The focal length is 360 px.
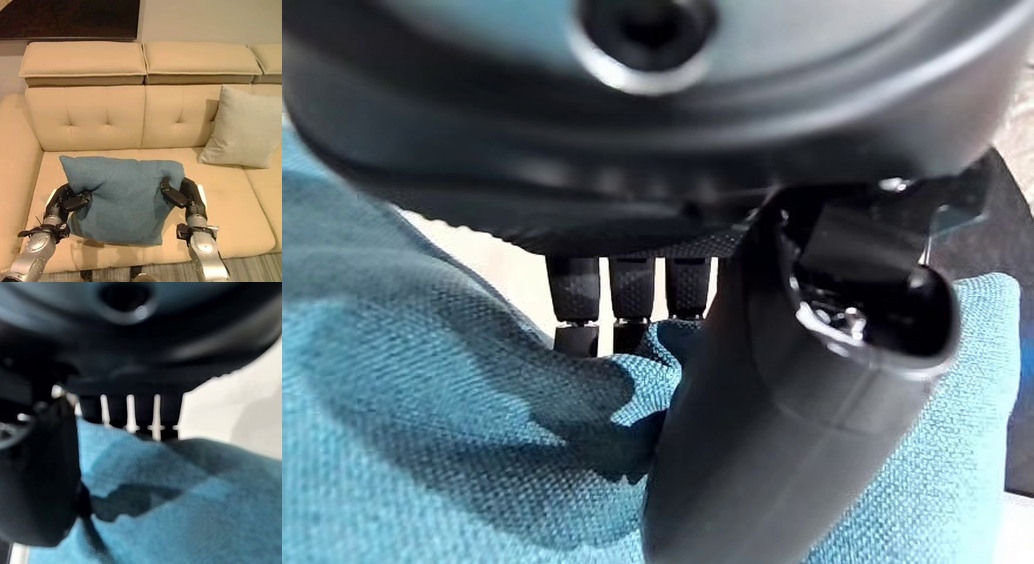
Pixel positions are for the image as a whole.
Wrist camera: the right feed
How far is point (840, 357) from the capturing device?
2.15 inches

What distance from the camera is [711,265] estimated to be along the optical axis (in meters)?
0.141

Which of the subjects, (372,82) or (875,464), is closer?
(372,82)

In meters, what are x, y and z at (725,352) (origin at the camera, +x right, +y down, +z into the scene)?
(0.010, 0.011, 0.069)

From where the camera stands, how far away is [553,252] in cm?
8.5

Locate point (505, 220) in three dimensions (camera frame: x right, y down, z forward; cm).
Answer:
(-3.1, -1.4, 6.6)

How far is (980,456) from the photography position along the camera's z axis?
107 mm

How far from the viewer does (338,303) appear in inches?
3.71

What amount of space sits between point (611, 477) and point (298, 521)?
0.063m

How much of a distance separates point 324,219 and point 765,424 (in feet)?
0.540

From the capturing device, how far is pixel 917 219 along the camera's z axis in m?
0.060

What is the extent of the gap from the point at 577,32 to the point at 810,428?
6.6 centimetres

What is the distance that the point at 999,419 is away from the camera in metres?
0.113

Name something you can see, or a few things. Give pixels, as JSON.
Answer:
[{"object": "blue cloth", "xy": [436, 435]}]

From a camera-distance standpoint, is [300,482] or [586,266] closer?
[300,482]

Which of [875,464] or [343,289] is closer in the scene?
[875,464]

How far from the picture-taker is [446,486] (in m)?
0.080
